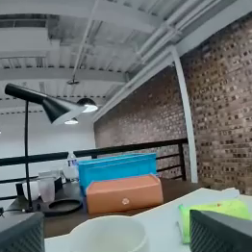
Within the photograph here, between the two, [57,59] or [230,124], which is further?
[57,59]

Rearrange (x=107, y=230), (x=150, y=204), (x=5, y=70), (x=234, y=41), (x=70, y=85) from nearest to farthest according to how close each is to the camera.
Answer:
(x=107, y=230) < (x=150, y=204) < (x=234, y=41) < (x=5, y=70) < (x=70, y=85)

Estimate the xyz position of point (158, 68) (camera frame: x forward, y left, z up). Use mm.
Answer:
(2897, -659, 1177)

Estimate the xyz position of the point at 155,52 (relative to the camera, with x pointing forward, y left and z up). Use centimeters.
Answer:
(277.9, -58.9, 147.7)

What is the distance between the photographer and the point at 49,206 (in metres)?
0.448

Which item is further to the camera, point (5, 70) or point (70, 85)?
point (70, 85)

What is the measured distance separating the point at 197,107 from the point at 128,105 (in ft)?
7.164

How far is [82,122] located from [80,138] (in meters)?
0.699

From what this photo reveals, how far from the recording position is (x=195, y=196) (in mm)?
431

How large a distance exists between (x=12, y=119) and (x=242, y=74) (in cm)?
657.8

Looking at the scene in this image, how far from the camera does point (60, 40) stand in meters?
2.143

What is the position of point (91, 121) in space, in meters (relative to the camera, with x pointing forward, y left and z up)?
(6.042, 1.479, 0.197)

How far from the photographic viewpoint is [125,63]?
353.1 cm

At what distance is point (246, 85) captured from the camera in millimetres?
1517

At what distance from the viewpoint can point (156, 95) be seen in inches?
120.77

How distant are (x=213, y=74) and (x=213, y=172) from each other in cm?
142.1

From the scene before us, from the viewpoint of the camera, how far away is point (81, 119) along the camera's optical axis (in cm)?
589.0

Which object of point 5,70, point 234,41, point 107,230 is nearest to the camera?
point 107,230

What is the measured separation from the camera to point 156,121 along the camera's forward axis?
307.6 cm

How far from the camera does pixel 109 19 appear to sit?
1778mm

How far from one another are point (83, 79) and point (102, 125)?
95.89 inches

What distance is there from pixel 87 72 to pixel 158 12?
2.162 metres
